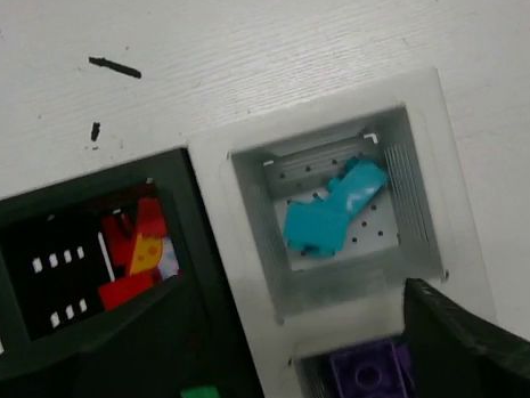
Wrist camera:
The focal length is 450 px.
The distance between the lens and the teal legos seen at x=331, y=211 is twenty-six centimetres.
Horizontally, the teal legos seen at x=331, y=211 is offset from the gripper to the right.
